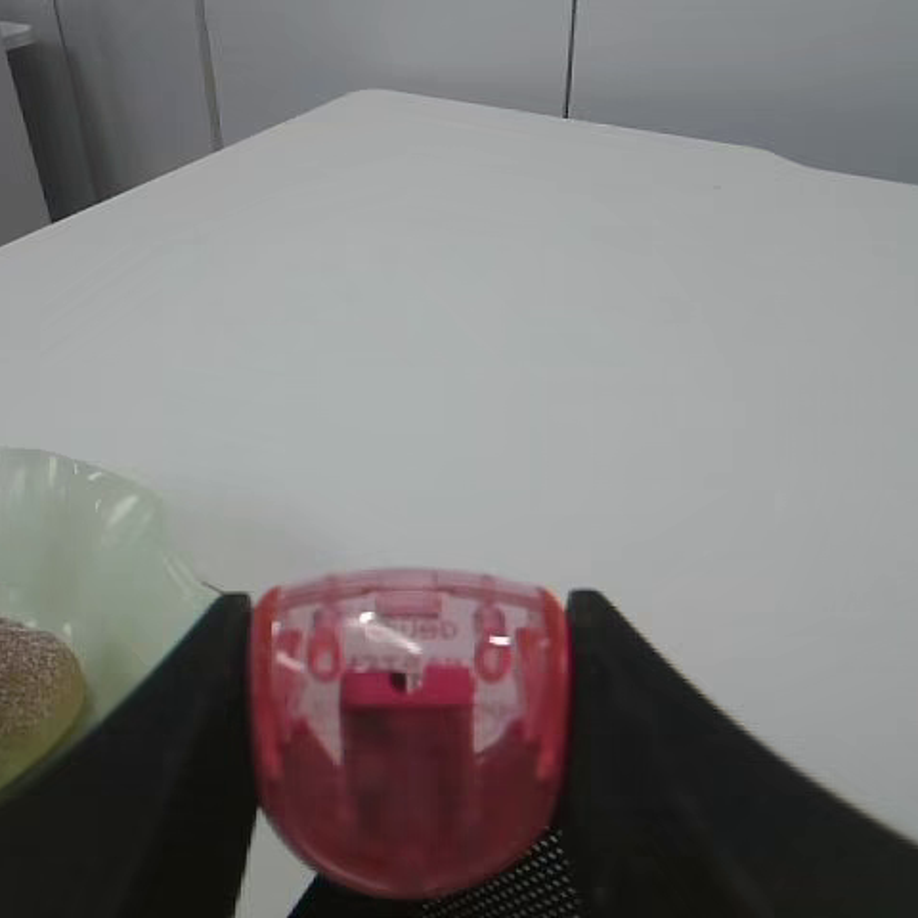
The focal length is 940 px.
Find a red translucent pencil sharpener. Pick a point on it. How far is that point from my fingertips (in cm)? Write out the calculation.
Where the fingertips would meet: pixel (401, 618), depth ~ 12.1 cm
Red translucent pencil sharpener: pixel (408, 737), depth ~ 10.2 cm
Forward = object depth - fingertip depth = 10.2 - 12.1 = -1.9 cm
Right of the fingertips ~ 0.1 cm
Down from the fingertips ~ 0.9 cm
Total distance = sqrt(forward**2 + right**2 + down**2) = sqrt((-1.9)**2 + 0.1**2 + 0.9**2) = 2.1 cm
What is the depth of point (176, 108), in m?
1.277
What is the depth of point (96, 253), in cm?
66.6
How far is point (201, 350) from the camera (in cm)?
54.5
